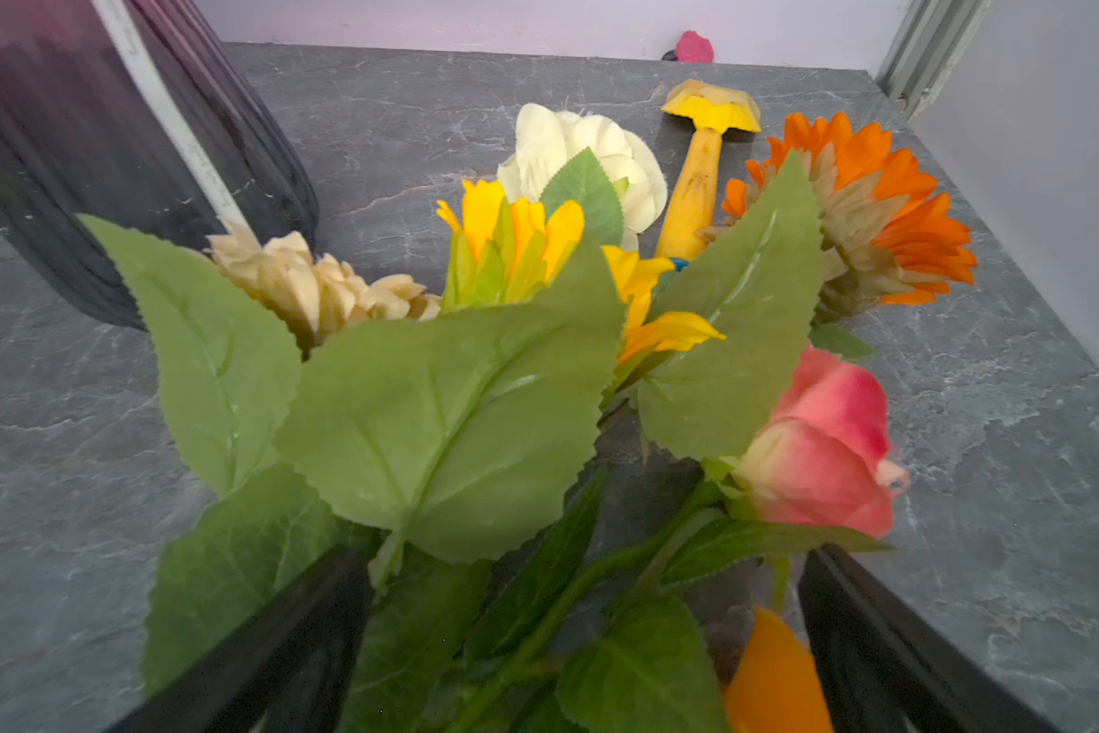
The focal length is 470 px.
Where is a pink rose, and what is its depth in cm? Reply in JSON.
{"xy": [814, 474], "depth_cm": 12.0}
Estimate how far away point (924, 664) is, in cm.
6.5
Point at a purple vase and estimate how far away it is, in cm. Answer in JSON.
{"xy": [31, 111], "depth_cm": 13.9}
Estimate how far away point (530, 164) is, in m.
0.23
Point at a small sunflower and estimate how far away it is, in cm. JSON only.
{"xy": [897, 256], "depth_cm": 16.6}
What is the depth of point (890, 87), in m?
0.40
